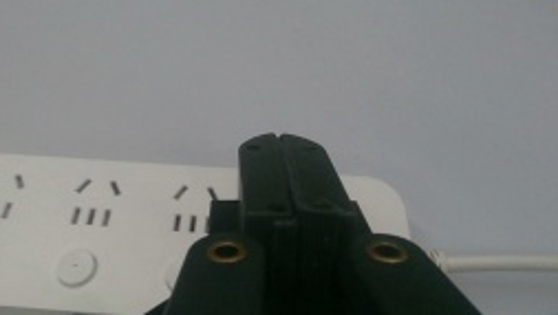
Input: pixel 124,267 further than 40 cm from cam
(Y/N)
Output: N.
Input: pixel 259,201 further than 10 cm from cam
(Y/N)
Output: N.
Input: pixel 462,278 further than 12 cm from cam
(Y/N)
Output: Y.
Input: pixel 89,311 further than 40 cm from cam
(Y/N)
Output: N.
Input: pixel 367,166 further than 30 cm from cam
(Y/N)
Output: N.
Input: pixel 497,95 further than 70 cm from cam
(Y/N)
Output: N.
